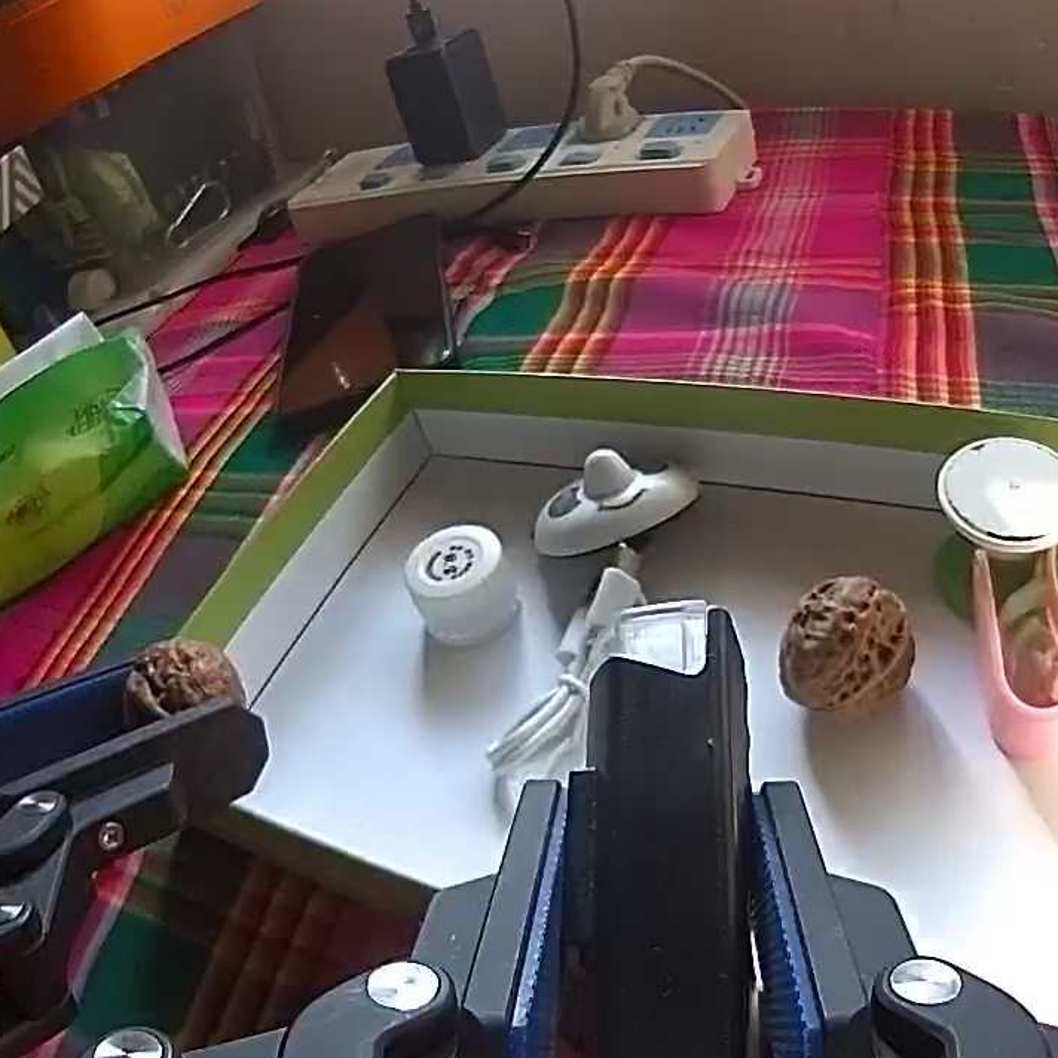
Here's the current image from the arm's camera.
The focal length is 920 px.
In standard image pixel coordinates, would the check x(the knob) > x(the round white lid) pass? no
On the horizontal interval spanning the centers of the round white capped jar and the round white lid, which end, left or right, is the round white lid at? right
